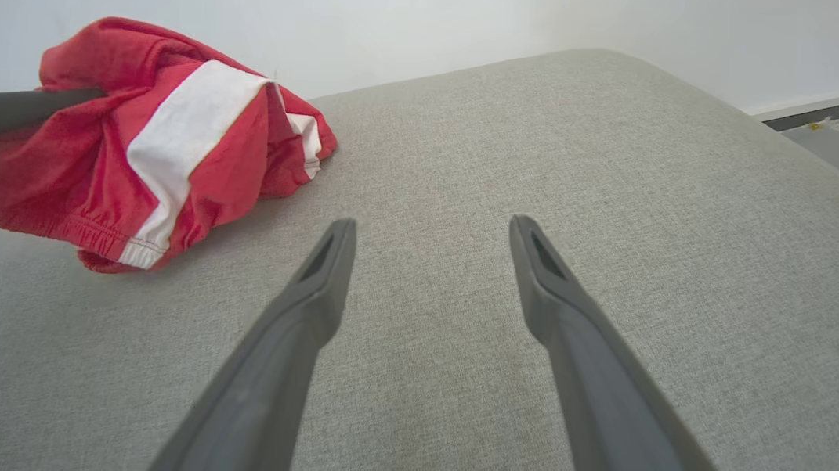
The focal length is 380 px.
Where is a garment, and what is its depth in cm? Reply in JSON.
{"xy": [151, 163], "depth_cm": 20.5}
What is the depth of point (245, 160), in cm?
22.7
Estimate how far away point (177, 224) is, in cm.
22.5
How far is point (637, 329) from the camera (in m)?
0.20
